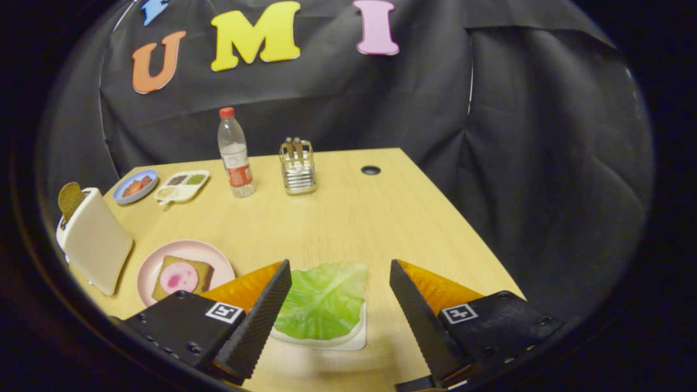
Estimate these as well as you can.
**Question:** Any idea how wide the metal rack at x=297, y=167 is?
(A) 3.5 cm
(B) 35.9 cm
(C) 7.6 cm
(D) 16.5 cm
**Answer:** C

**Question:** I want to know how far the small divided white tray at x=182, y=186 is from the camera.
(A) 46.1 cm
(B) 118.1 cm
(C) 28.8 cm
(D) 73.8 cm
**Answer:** A

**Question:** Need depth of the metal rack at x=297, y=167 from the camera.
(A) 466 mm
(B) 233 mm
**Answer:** A

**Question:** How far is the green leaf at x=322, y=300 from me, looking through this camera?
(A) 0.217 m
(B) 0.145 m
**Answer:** A

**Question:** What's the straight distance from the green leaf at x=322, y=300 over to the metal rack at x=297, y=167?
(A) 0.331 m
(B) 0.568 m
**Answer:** A

